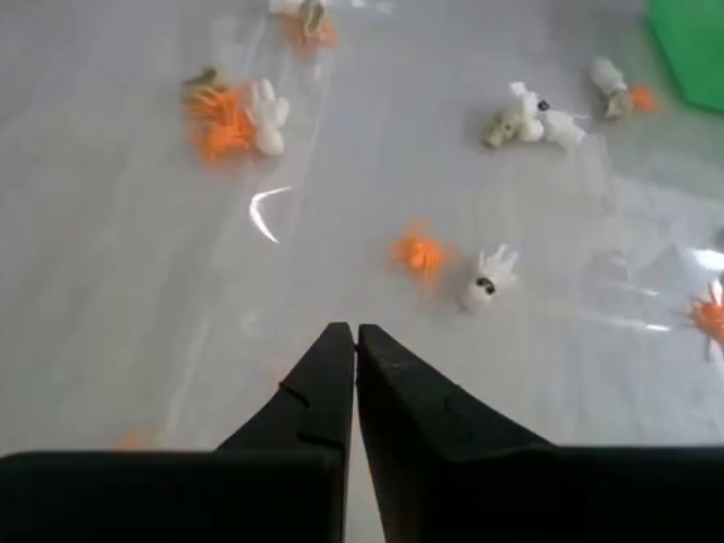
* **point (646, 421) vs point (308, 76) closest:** point (646, 421)
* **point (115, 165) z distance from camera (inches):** 8.0
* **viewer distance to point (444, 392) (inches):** 3.0
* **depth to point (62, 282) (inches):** 6.7
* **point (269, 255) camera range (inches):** 7.8
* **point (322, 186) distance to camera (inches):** 9.0
